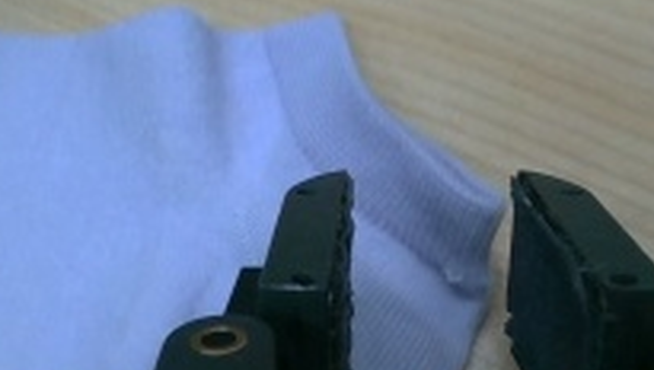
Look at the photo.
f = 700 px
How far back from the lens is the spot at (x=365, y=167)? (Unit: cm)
11.5
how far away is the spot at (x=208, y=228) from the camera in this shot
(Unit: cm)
11.5
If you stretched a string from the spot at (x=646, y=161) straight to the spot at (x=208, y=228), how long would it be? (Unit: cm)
8.1
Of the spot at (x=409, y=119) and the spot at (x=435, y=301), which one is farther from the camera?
spot at (x=409, y=119)
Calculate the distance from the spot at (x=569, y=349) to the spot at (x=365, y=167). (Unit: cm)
4.8
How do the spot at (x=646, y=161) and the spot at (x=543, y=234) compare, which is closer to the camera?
spot at (x=543, y=234)
